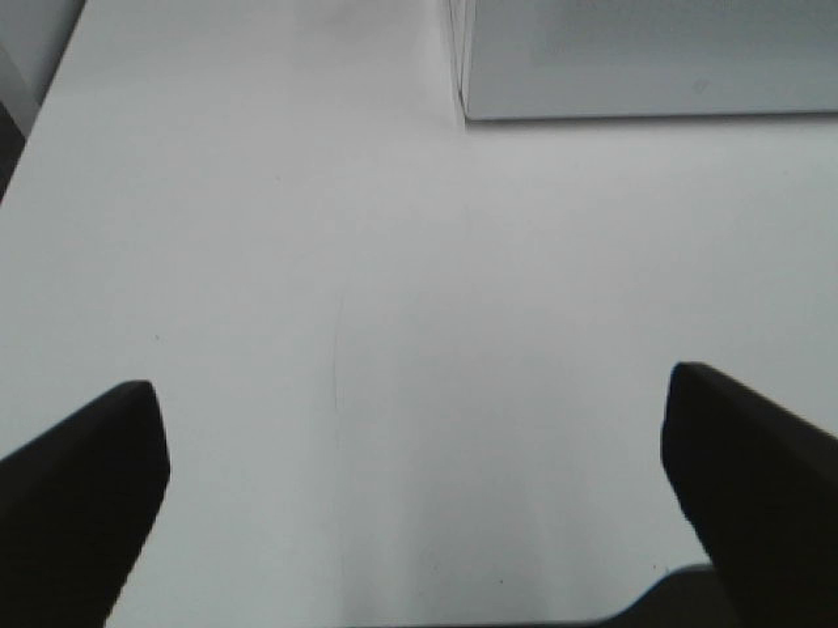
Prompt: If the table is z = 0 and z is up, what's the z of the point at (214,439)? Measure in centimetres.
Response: 0.0 centimetres

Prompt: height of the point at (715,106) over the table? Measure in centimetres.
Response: 2.1 centimetres

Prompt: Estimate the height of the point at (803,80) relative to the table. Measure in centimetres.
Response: 4.5 centimetres

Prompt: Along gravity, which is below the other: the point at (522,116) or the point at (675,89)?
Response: the point at (522,116)

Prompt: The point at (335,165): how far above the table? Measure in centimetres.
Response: 0.0 centimetres

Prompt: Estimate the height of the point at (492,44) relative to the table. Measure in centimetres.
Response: 8.4 centimetres

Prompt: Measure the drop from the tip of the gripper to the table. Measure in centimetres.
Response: 24.4 centimetres

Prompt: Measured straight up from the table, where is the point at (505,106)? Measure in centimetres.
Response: 2.9 centimetres

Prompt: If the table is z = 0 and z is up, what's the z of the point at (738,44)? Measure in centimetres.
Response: 7.7 centimetres

